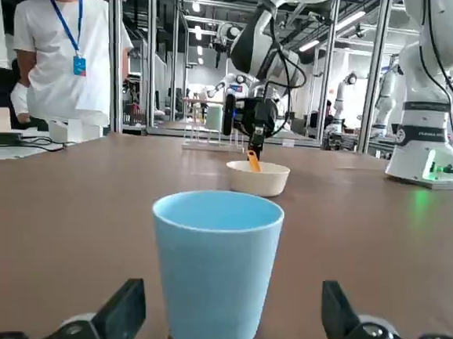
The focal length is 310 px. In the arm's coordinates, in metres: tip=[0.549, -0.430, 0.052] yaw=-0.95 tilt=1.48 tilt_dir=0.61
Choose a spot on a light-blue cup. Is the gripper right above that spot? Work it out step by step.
Light-blue cup: at (217, 237)
Where the gripper would land: (235, 283)
Gap right in the image: about -0.010 m
Gap up in the image: about -0.003 m
Image right, in the arm's axes = (cos(yaw), sin(yaw)) = (cos(-0.95), sin(-0.95)) = (0.582, -0.813)
Image up, in the arm's axes = (-sin(yaw), cos(yaw)) = (0.813, 0.582)
Move = gap right * image right + gap up * image up = -0.010 * (0.582, -0.813) + (-0.003) * (0.813, 0.582) = (-0.008, 0.006) m
New position = tip + move = (0.549, -0.430) + (-0.008, 0.006) = (0.541, -0.424) m
Length of the move = sqrt((-0.008)^2 + 0.006^2) = 0.010 m
Lined up (within 0.02 m)? 0.010 < 0.02, so yes
